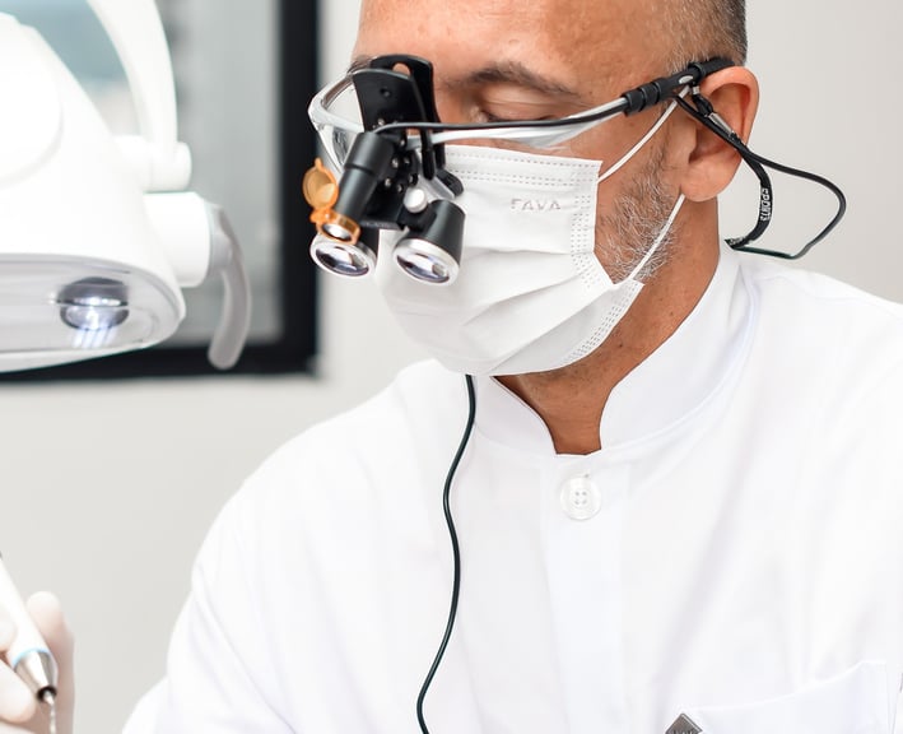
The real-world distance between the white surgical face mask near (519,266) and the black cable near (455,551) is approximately 0.168 m.
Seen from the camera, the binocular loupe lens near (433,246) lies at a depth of 0.827 m.
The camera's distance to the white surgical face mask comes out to 0.909 m.
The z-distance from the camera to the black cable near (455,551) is 0.983 m.
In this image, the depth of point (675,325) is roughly 0.978 m.
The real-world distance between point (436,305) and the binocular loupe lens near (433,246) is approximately 0.086 m.
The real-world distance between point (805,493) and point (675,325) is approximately 0.115 m.
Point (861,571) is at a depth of 0.900 m.
